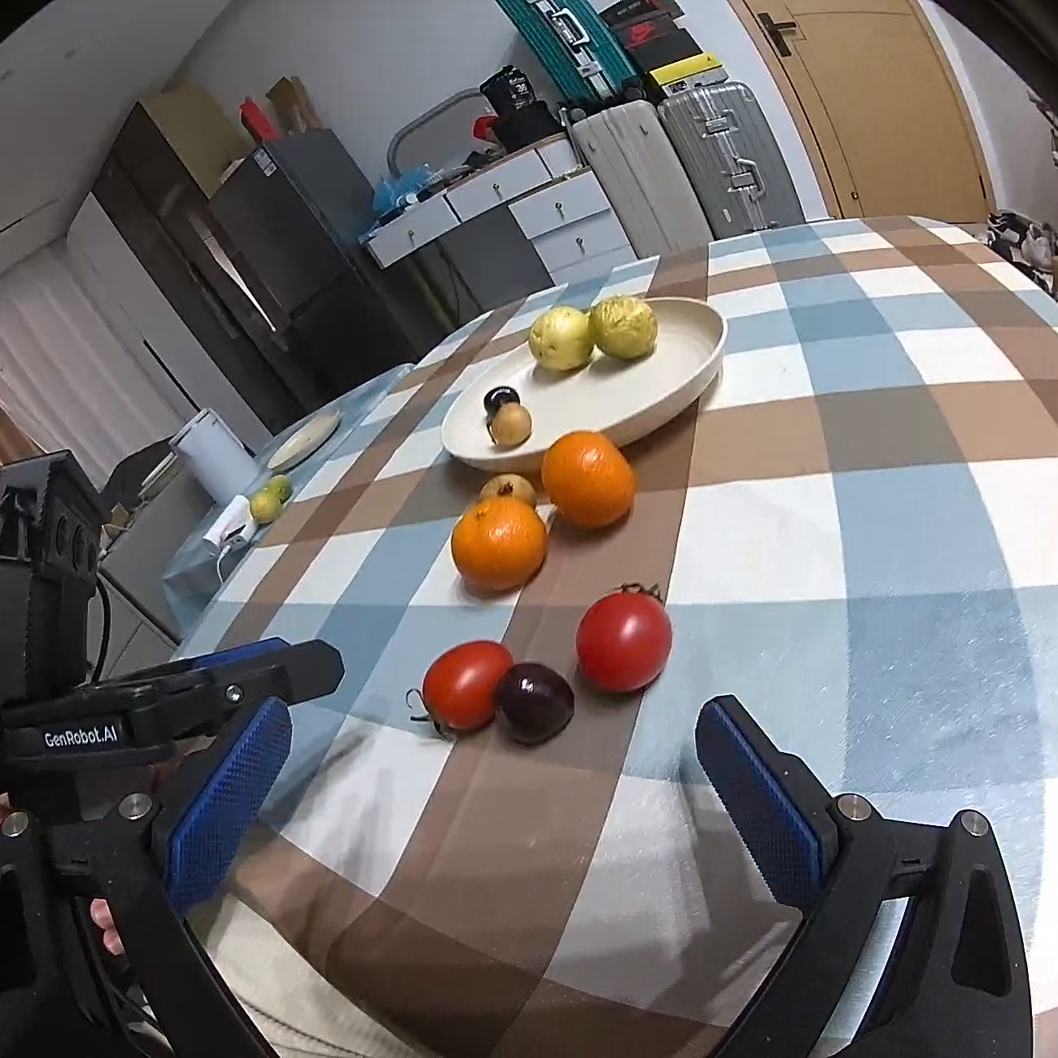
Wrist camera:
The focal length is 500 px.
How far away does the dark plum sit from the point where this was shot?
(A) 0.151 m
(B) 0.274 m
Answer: (A)
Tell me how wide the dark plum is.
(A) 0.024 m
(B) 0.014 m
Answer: (A)
